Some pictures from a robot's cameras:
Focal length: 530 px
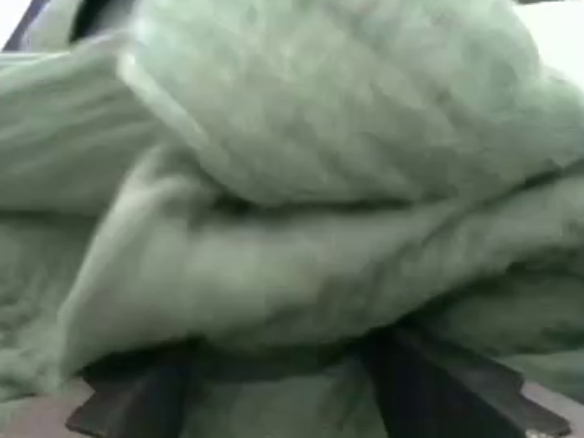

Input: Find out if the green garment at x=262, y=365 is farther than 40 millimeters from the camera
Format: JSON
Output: {"answer": true}
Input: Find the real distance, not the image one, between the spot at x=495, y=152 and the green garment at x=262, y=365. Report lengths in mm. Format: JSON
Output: {"answer_mm": 52}
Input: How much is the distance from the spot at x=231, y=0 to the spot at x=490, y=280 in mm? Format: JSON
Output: {"answer_mm": 62}
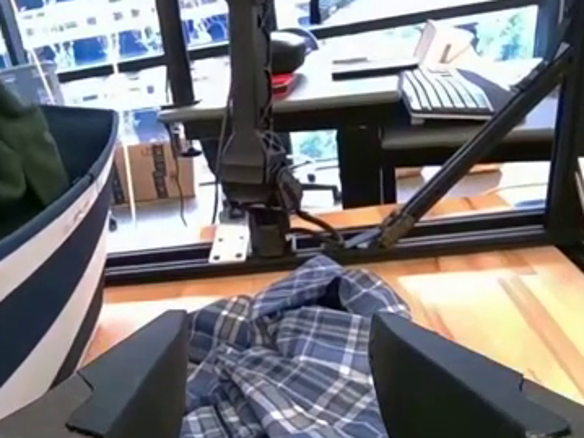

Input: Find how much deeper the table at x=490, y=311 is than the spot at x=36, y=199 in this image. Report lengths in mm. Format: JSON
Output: {"answer_mm": 214}
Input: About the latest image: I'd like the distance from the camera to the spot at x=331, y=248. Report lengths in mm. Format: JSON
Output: {"answer_mm": 716}
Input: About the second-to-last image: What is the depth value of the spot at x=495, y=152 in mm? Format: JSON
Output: {"answer_mm": 84}
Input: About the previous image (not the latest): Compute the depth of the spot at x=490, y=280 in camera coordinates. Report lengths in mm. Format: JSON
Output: {"answer_mm": 93}
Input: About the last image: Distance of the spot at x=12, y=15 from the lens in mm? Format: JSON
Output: {"answer_mm": 2791}
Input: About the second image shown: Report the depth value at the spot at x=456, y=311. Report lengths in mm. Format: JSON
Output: {"answer_mm": 601}
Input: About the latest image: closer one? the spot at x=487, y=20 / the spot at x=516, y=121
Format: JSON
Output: {"answer": "spot at x=516, y=121"}
